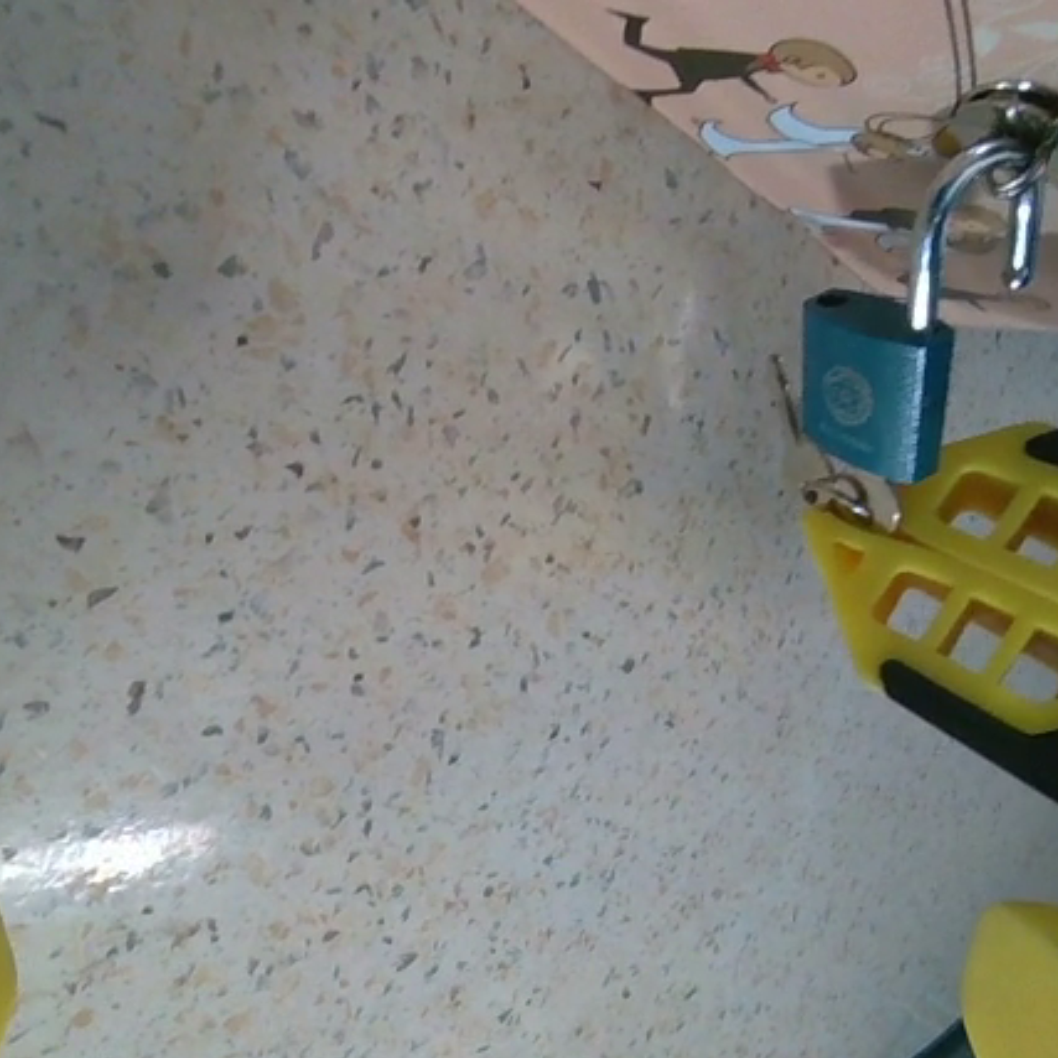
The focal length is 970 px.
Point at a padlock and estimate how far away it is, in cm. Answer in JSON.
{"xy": [875, 353], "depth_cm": 14.3}
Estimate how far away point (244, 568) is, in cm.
12.6
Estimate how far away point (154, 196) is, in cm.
10.6
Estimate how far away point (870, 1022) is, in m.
0.37
